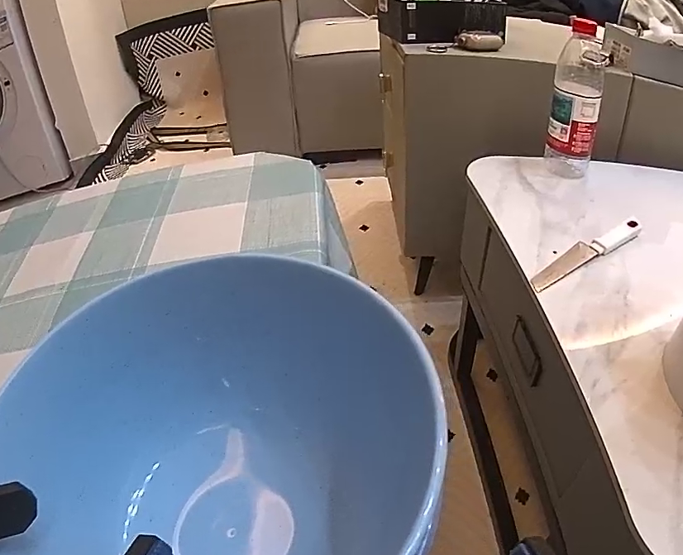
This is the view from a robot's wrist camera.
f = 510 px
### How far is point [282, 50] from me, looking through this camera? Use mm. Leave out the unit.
1221

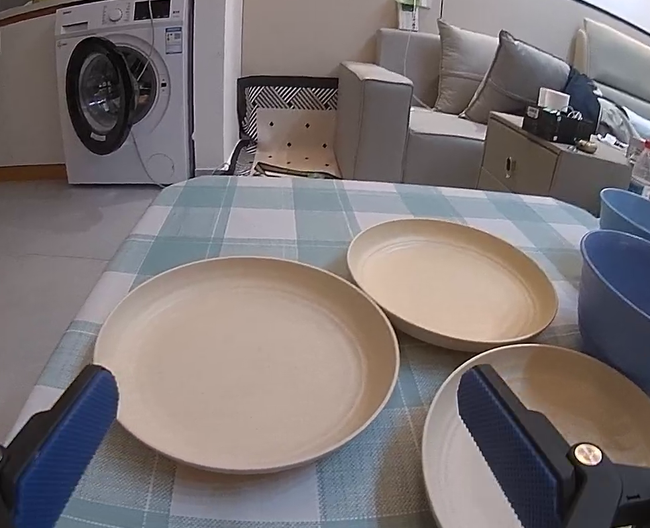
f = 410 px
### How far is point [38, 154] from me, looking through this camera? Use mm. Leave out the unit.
1603

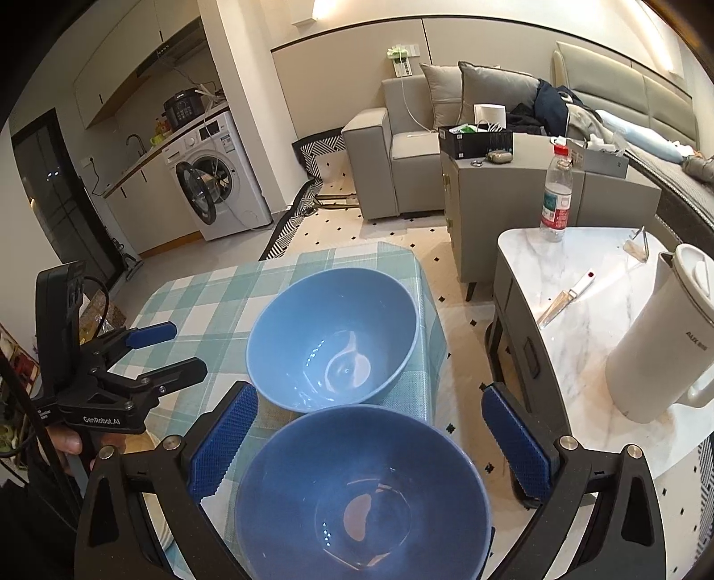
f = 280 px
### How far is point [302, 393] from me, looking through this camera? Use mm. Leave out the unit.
268

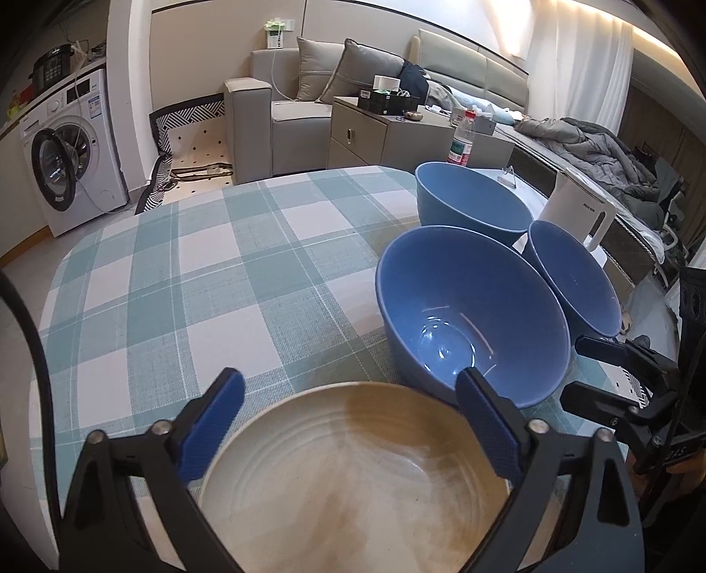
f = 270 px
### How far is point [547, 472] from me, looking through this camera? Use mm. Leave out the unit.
43

